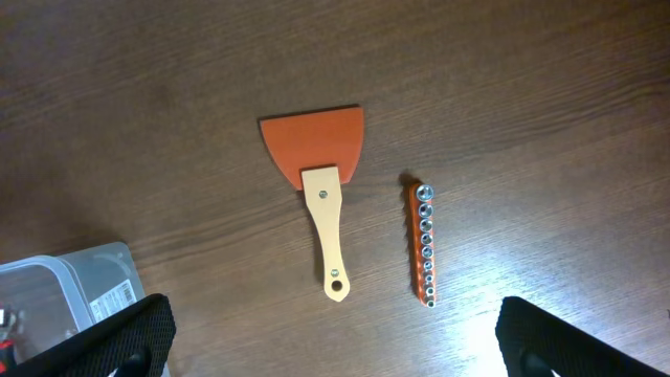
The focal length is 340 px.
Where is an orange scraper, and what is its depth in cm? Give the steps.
Position in the image: (315, 139)
Edge pixels: (311, 113), (338, 301)
Span in pixels = sqrt((338 - 311)^2 + (301 - 113)^2) = 190 px
True span: about 18.2 cm
Depth = focal length * true span / span in pixels = 340 * 18.2 / 190 = 32.6 cm
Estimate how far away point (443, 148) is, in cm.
33.5
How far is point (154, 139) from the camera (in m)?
0.33
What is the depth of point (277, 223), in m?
0.34
